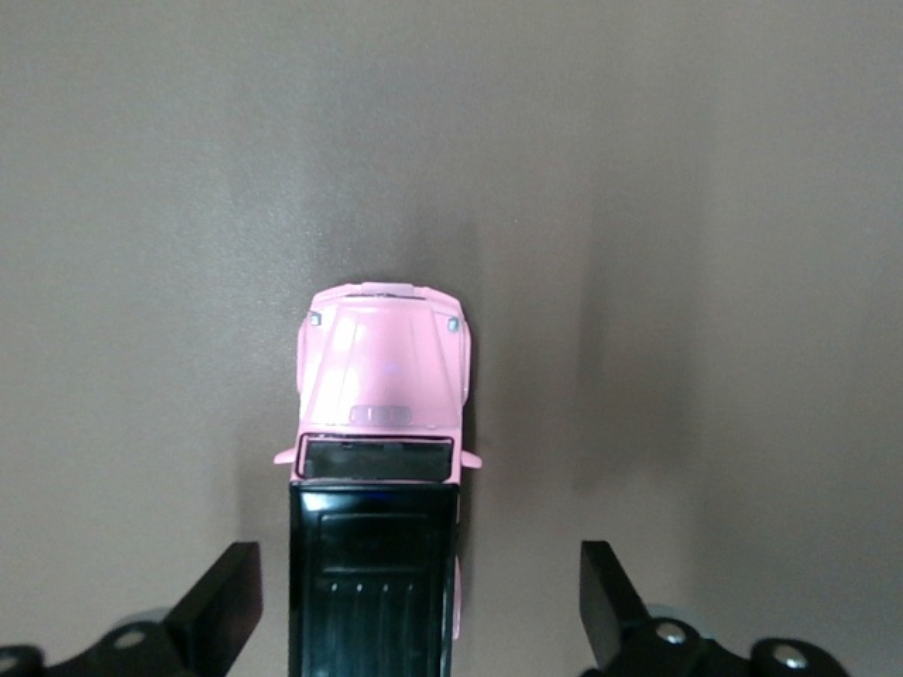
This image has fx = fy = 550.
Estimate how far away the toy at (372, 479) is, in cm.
13.8
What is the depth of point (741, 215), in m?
0.185
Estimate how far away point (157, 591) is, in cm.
17.9
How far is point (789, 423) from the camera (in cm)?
19.3
